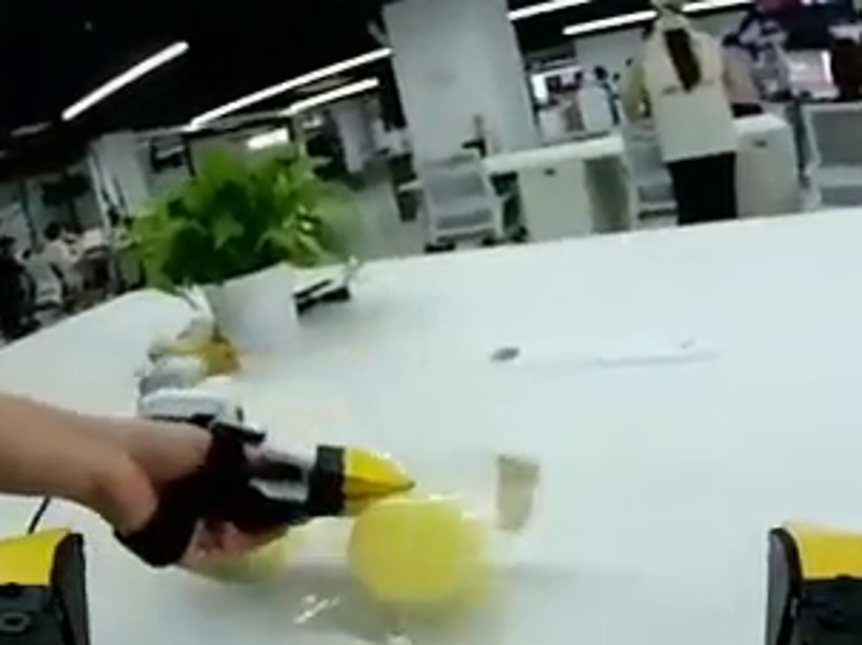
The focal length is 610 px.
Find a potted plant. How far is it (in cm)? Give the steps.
Location: (252, 221)
Edges: (206, 289), (301, 157)
Apparent size = sqrt((301 - 206)^2 + (289 - 157)^2) = 163 px
Actual size ≈ 26.0 cm
Distance from the camera = focal length * actual size / apparent size = 610 * 26.0 / 163 = 97.3 cm
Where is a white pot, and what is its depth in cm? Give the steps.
Location: (252, 306)
Edges: (218, 328), (296, 302)
Apparent size = sqrt((296 - 218)^2 + (328 - 302)^2) = 82 px
Actual size ≈ 13.3 cm
Distance from the camera = focal length * actual size / apparent size = 610 * 13.3 / 82 = 98.9 cm
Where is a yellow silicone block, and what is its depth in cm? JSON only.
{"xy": [415, 549], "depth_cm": 33.2}
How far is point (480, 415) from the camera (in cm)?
57.2
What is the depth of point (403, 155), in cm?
566.6
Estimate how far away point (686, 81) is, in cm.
242.1
